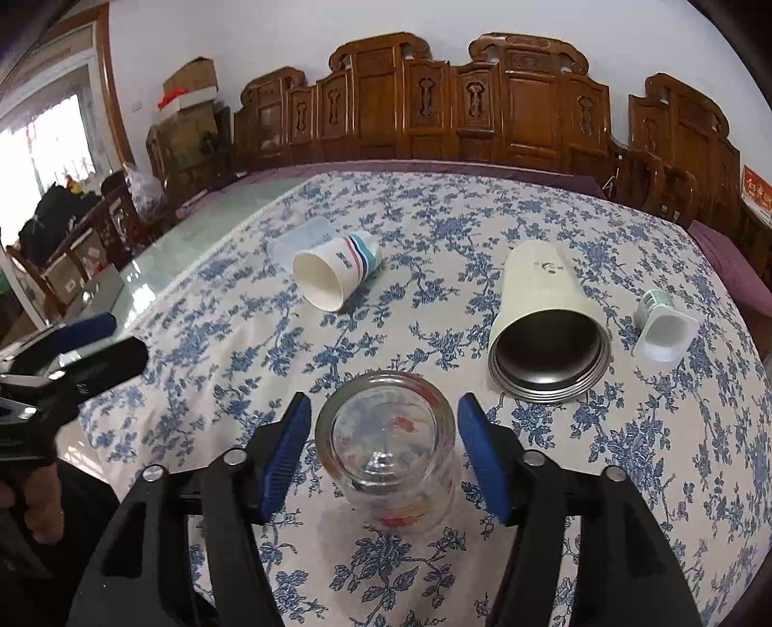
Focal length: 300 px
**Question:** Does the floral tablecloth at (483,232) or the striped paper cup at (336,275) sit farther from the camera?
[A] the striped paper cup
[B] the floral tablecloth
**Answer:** [B]

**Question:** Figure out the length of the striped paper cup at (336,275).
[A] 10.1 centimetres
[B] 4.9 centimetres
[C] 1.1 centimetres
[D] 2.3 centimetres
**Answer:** [A]

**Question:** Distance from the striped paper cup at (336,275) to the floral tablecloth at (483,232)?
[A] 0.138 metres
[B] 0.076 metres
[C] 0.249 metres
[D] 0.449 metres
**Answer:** [C]

